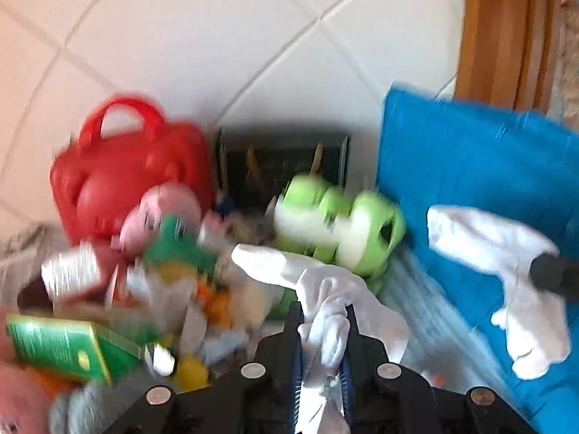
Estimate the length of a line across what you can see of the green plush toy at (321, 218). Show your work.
Actual size ≈ 19.3 cm
Opposite edges: (276, 203), (397, 244)
Size in pixels = √((397 - 276)² + (244 - 203)²) = 128 px
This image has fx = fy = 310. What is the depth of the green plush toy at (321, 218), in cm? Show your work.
Depth = focal length · actual size / size in pixels = 310 · 19.3 / 128 = 46.7 cm
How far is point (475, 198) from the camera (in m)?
0.32
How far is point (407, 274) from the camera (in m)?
0.48
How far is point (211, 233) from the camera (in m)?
0.40
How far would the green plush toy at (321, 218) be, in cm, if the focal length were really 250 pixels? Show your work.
Depth = focal length · actual size / size in pixels = 250 · 19.3 / 128 = 37.7 cm
